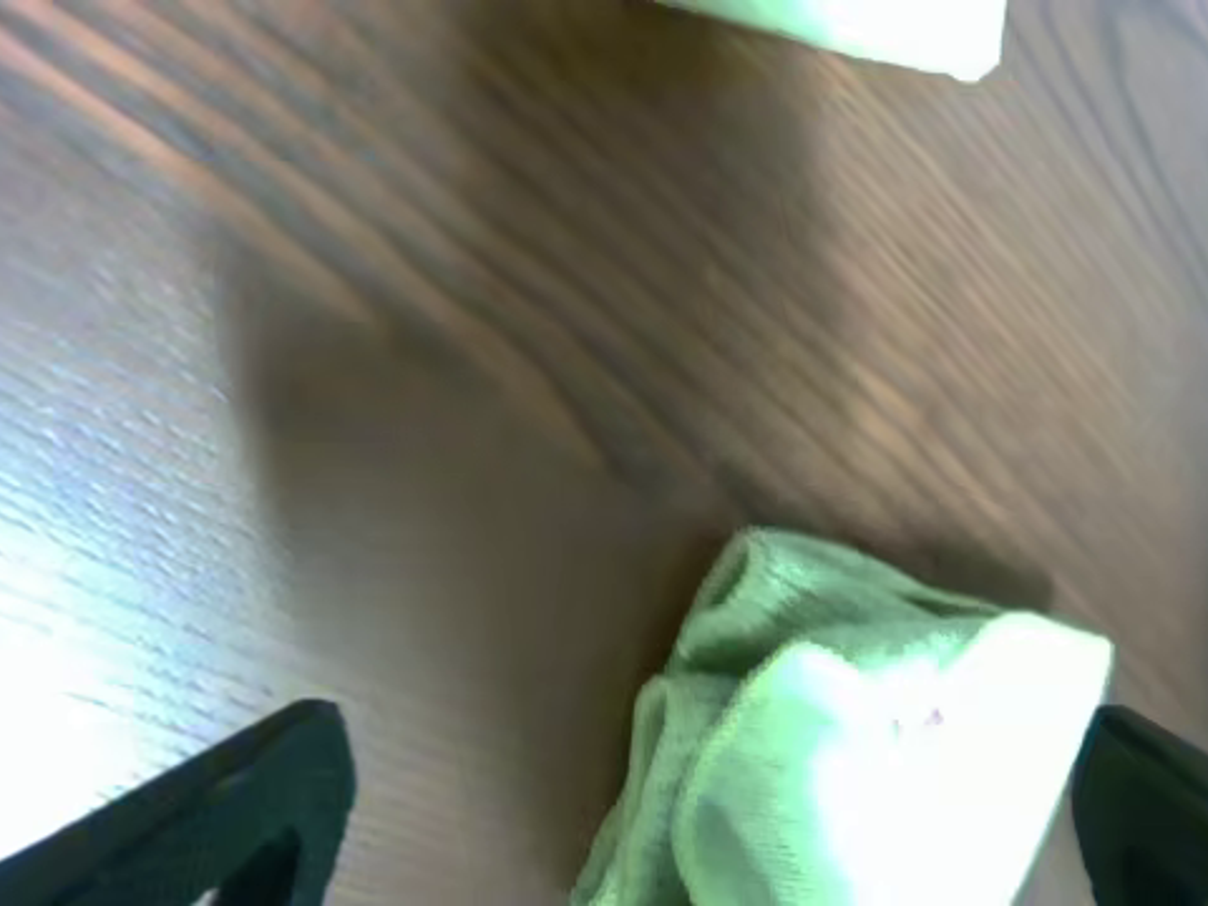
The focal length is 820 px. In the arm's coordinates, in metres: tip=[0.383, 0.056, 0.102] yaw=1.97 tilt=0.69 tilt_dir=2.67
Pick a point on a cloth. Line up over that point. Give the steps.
Cloth: at (866, 708)
Going straight down, the gripper lands at: (441, 581)
Offset right in the image ≈ 0.095 m
Offset up in the image ≈ -0.034 m
Image right, in the arm's axes = (cos(yaw), sin(yaw)) = (cos(1.97), sin(1.97)) = (-0.389, 0.921)
Image up, in the arm's axes = (-sin(yaw), cos(yaw)) = (-0.921, -0.389)
Move = offset right × image right + offset up × image up = 0.095 × (-0.389, 0.921) + (-0.034) × (-0.921, -0.389) = (-0.006, 0.101) m
Goal = tip + move = (0.383, 0.056) + (-0.006, 0.101) = (0.377, 0.157) m
Length of the move = √((-0.006)² + 0.101²) = 0.101 m
Already lined up (within 0.02 m)? 0.101 ≥ 0.02, so no
